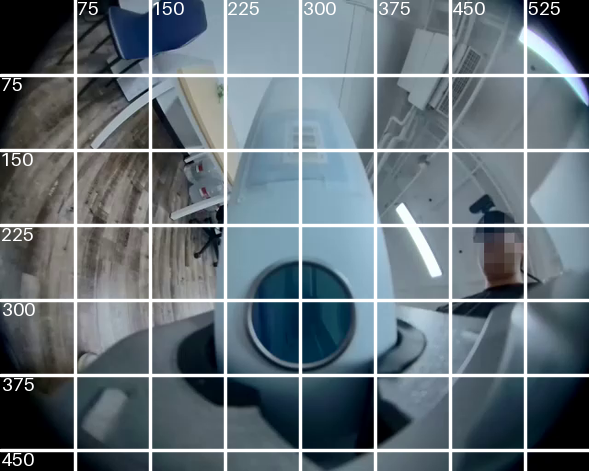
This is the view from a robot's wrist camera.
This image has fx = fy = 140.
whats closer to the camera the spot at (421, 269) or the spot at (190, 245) the spot at (190, 245)
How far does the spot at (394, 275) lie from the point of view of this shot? roughly 11 ft
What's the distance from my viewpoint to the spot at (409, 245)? roughly 9 ft
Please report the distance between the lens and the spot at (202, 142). roughly 2 ft
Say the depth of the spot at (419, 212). roughly 7 ft
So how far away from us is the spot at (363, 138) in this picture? roughly 7 ft
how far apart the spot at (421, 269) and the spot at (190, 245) roughly 14 ft
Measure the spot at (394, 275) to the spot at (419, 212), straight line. roughly 7 ft
